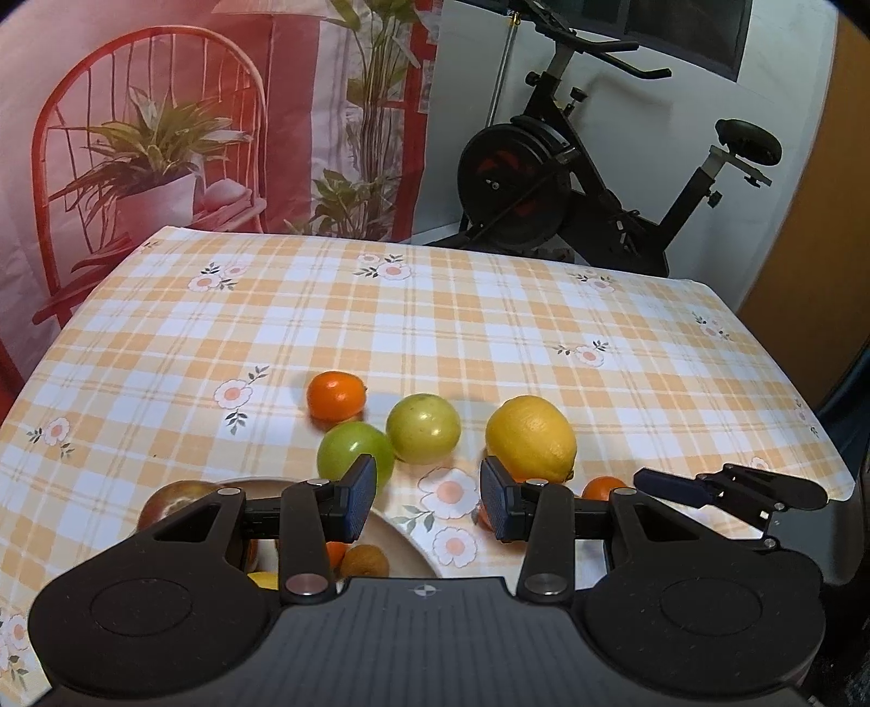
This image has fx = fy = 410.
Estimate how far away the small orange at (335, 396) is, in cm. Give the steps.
Actual size ≈ 4.0 cm
Edges: (306, 396), (365, 396)
Apparent size = 365 − 306 = 59 px
Depth = focal length × actual size ÷ apparent size = 410 × 4.0 ÷ 59 = 27.8 cm
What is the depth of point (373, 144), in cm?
81.0
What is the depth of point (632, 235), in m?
1.037
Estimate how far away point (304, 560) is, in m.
0.067
